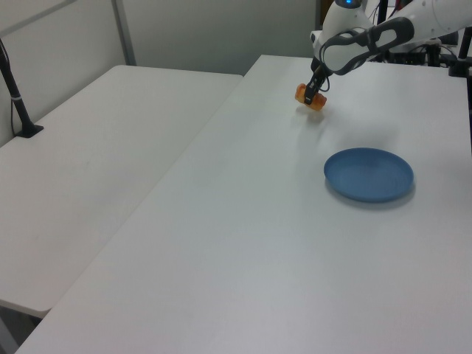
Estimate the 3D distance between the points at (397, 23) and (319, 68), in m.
0.342
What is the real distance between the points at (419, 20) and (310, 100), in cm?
49.3
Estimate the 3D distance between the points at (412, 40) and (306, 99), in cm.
46.2
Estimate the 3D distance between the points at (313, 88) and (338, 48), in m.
0.235
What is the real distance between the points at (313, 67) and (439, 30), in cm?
42.4
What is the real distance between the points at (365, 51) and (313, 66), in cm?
27.5
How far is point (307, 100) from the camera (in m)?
1.461
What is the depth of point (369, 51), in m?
1.103
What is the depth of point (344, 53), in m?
1.145
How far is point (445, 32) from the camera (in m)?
1.013
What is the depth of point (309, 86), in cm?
138.0
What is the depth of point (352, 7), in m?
1.190
